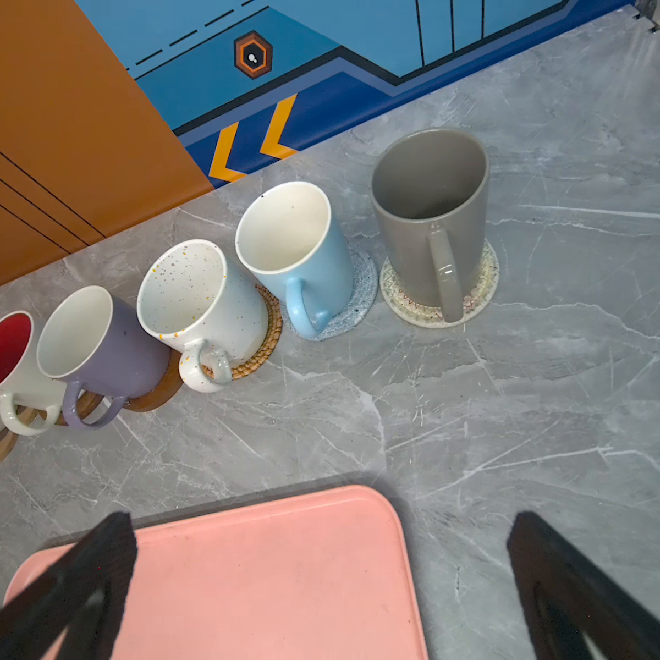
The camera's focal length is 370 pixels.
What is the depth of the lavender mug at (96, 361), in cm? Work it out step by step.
Actual size ≈ 10.8 cm
Opposite edges: (53, 314), (130, 399)
Apparent size = √((130 - 53)² + (399 - 314)²) = 115 px
Distance = focal length × actual size / apparent size = 370 × 10.8 / 115 = 34.7 cm
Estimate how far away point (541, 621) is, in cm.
8.2
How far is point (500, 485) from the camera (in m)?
0.267
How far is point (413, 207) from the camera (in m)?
0.304
